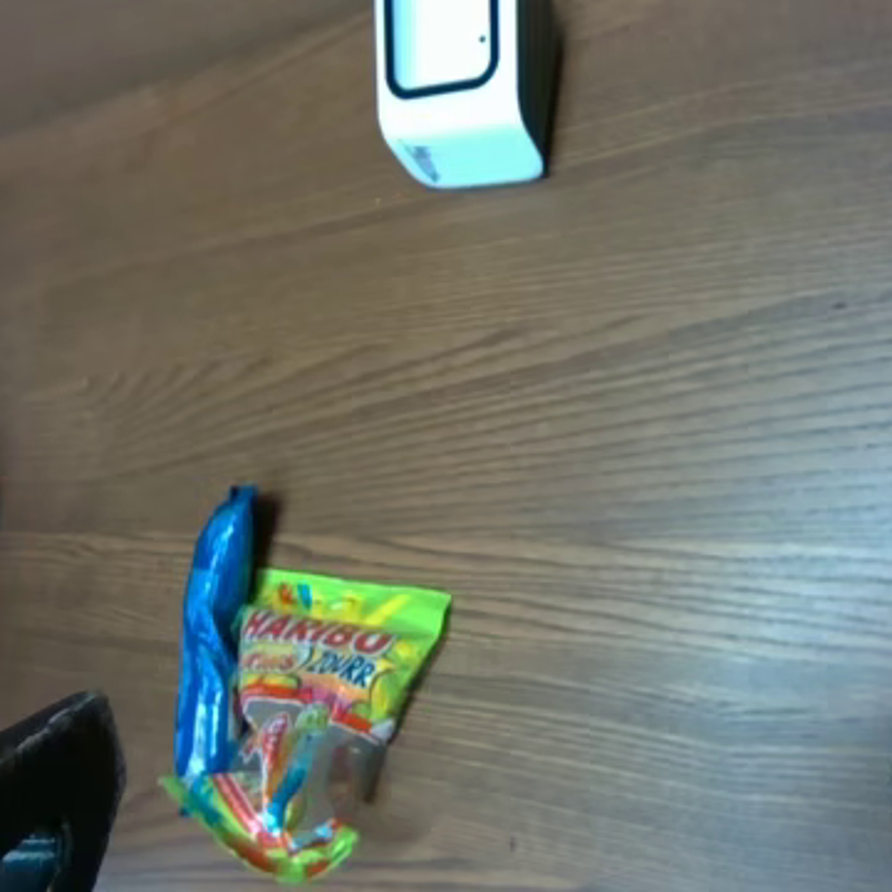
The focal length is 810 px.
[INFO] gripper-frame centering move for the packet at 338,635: left 3.6 in, down 8.1 in
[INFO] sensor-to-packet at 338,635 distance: 17.2 in
